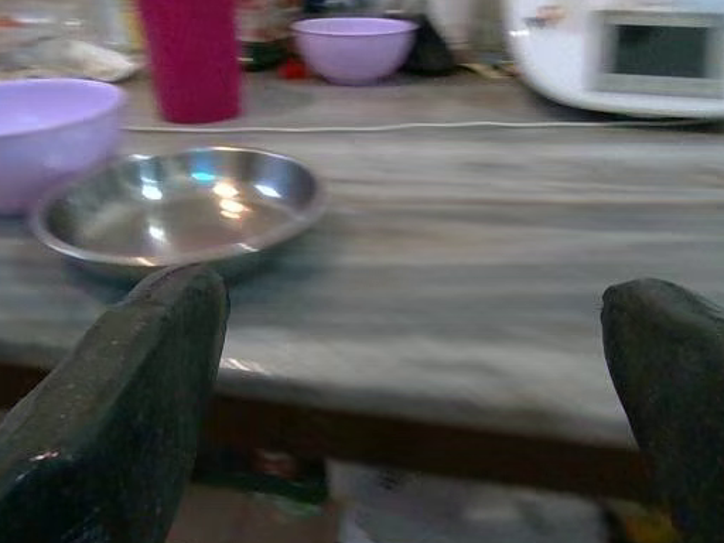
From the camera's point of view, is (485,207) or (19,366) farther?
(485,207)

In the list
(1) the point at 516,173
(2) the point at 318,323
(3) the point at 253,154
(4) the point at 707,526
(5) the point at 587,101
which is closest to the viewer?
(4) the point at 707,526

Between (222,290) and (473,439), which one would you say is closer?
(222,290)

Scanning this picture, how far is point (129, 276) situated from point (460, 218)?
19.4cm

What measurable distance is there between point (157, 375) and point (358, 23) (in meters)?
0.716

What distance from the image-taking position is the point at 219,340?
0.327ft

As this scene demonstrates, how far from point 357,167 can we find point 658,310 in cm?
35.2

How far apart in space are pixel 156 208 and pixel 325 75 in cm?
40.3

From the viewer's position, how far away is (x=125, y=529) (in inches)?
2.50

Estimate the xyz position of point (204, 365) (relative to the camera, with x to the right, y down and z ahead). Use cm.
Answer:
(-2.5, 1.5, 8.9)

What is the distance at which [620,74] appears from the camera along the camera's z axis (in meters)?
0.516

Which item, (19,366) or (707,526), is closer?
(707,526)

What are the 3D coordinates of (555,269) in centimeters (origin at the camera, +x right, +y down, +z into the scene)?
(10.1, -0.1, 30.1)

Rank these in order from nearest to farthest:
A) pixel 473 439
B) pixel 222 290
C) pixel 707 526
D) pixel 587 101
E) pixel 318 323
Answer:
1. pixel 707 526
2. pixel 222 290
3. pixel 473 439
4. pixel 318 323
5. pixel 587 101

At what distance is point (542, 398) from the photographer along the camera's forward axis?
21.9 cm

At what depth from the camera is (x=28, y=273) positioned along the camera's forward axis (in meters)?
0.294

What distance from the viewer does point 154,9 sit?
478 millimetres

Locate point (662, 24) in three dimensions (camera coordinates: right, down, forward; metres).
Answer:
(0.274, -0.225, 0.518)

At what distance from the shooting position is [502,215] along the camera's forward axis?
358 mm

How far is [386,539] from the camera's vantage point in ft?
2.229

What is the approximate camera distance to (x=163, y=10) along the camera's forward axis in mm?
478

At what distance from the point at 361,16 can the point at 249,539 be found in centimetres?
82.8

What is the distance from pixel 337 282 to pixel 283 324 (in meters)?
0.043
